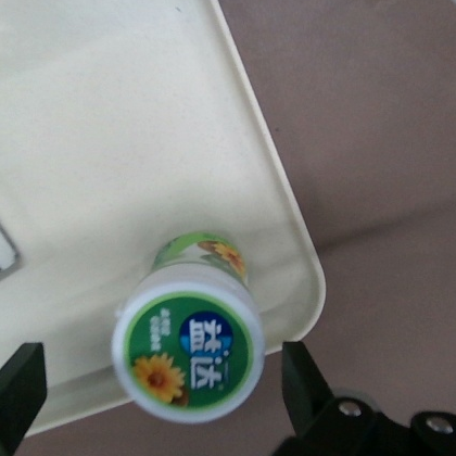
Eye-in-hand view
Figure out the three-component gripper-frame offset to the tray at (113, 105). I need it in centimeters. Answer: To bring the fingertips to the tray at (113, 105), the gripper must move 3.2 cm to the left, 9.5 cm up and 7.6 cm forward.
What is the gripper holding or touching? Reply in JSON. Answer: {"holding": null, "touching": null}
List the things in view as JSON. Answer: ["white container with green label", "pale tray", "brownish surface", "black gripper fingers", "small pale object at left edge"]
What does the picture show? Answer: A white container with a green flower label sits at the edge of a pale tray on a brownish surface, with black gripper fingers on either side.
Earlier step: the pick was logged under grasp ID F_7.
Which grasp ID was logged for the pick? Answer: The pick was logged under grasp ID F_7.
